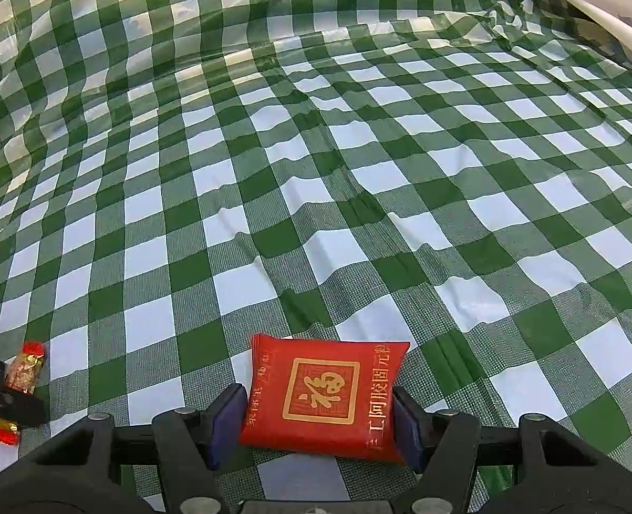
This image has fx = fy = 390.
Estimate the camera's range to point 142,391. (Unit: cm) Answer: Close to 18.0 cm.
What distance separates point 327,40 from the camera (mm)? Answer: 444 mm from the camera.
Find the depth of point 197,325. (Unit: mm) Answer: Around 203 mm.
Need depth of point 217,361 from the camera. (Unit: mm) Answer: Maybe 186 mm.
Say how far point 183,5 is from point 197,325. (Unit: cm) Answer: ~40.7 cm
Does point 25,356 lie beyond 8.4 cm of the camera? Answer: Yep.
